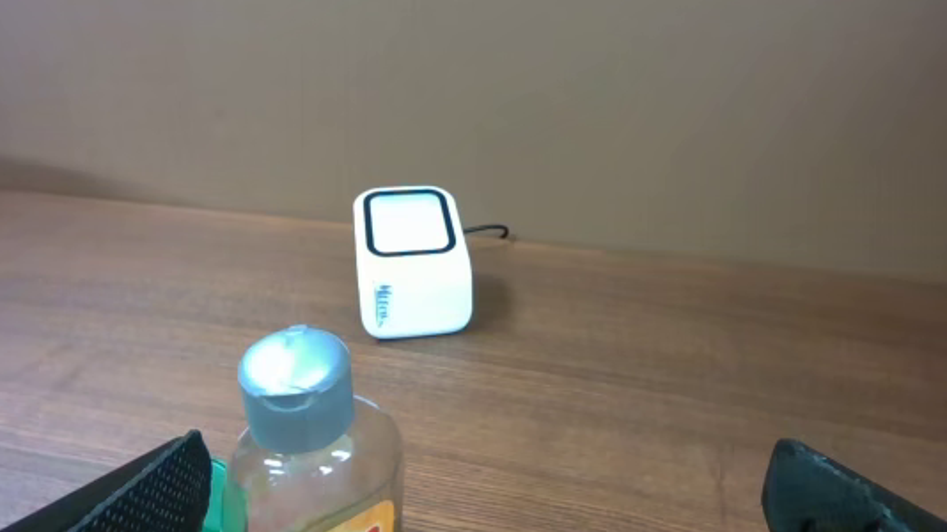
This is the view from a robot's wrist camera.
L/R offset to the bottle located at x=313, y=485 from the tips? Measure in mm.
About 52 millimetres left, I think.
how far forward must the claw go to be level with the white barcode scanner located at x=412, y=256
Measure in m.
Roughly 0.350 metres.
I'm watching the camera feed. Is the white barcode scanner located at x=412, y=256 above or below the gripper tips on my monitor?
The white barcode scanner located at x=412, y=256 appears above the gripper tips in the picture.
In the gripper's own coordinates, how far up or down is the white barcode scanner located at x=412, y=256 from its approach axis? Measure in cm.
Move the gripper 12.2 centimetres down.
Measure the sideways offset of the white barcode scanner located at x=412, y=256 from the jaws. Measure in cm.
From here, 6.3 centimetres left.
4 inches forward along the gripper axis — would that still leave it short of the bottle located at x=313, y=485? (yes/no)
no
